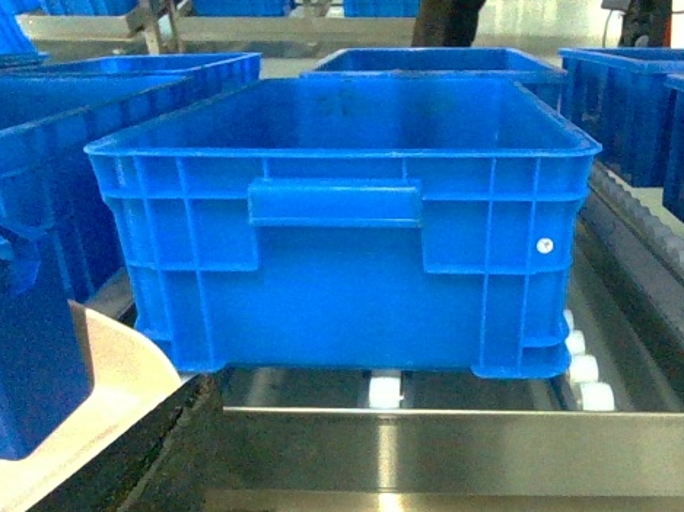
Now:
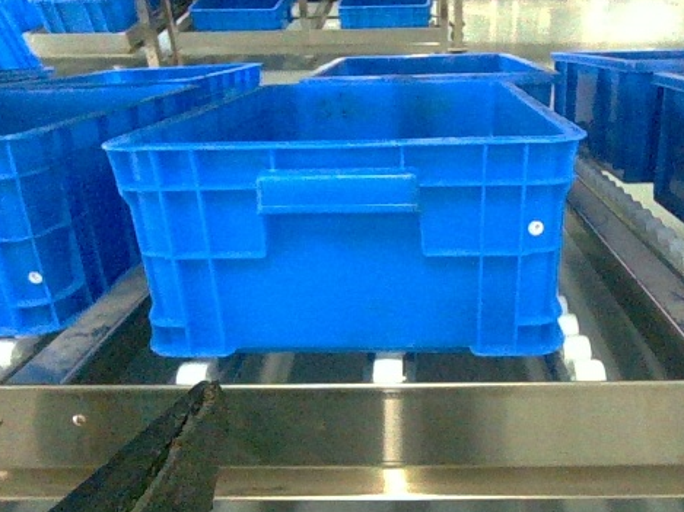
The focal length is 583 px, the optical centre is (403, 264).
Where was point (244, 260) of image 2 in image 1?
[234, 272]
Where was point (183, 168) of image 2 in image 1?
[170, 175]
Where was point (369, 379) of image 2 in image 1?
[364, 401]
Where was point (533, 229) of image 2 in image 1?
[542, 247]
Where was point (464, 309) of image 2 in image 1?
[466, 328]
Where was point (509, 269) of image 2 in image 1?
[516, 288]
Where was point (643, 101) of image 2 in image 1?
[655, 104]
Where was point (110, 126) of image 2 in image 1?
[99, 121]
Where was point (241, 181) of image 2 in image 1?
[232, 190]
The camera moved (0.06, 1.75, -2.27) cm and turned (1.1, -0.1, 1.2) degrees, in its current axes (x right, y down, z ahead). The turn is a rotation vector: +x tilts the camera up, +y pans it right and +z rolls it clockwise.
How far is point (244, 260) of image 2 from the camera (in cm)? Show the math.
Same point in image 1: (234, 272)
Lens distortion: small
With the camera's turn undone = (234, 272) rotated by (-1.1, 0.1, -1.2) degrees = (235, 287)
Parallax in y = 287 - 260 = 27 px
Pixels from centre = 287 - 264 = 23 px
Depth = (focal length × move down - pixels from centre × move ahead) / parallax = (583 × 1.75 - 23 × (-2.27)) / 27 = (1020.25 - (-52.21)) / 27 = 1072.46 / 27 = 39.7 cm
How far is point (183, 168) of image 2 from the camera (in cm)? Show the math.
Same point in image 1: (170, 175)
Lens distortion: small
With the camera's turn undone = (170, 175) rotated by (-1.1, 0.1, -1.2) degrees = (170, 191)
Parallax in y = 191 - 168 = 23 px
Pixels from centre = 191 - 264 = -73 px
Depth = (focal length × move down - pixels from centre × move ahead) / parallax = (583 × 1.75 - (-73) × (-2.27)) / 23 = (1020.25 - 165.71) / 23 = 854.54 / 23 = 37.2 cm
